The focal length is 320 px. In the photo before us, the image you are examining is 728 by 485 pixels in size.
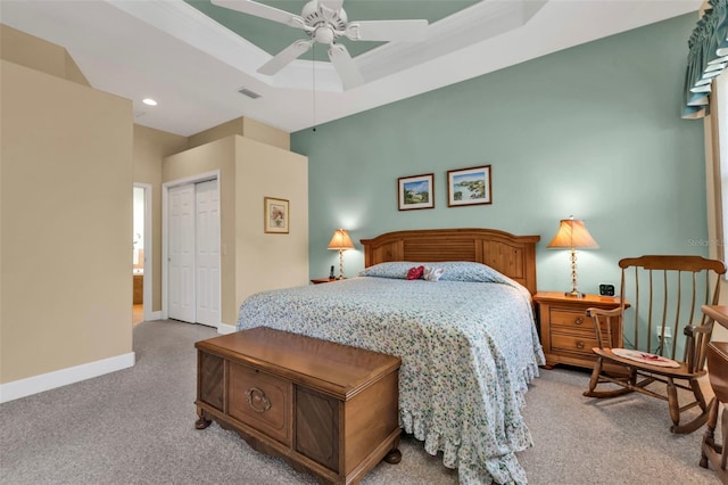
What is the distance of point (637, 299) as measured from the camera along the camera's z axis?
274 centimetres

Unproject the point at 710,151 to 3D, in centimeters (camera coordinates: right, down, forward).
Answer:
(271, -71, 247)

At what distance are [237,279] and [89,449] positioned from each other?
2386 millimetres

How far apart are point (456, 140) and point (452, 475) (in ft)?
10.7

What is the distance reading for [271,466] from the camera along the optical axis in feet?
5.31

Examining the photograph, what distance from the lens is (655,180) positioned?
8.91 ft

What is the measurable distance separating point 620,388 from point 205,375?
297cm

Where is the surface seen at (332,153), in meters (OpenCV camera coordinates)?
(-0.48, -1.36, 4.79)

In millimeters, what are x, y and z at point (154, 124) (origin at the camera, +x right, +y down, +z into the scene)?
(-3220, -1806, 4836)

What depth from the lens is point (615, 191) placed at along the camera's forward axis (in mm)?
2867

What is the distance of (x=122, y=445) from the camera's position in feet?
5.87

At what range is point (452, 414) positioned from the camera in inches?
58.8

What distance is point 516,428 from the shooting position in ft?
5.08

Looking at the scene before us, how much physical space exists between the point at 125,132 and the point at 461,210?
3584 mm

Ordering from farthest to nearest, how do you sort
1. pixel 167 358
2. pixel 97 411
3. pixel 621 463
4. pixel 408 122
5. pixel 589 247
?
1. pixel 408 122
2. pixel 167 358
3. pixel 589 247
4. pixel 97 411
5. pixel 621 463

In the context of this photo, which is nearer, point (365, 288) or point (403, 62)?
point (365, 288)

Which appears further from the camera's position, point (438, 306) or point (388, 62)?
point (388, 62)

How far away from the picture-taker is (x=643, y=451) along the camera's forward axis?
65.9 inches

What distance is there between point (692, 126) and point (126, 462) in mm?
4556

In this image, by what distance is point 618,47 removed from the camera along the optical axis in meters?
2.87

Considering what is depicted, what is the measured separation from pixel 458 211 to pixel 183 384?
321 centimetres

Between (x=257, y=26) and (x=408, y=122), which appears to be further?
(x=408, y=122)

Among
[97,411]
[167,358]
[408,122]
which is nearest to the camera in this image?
[97,411]
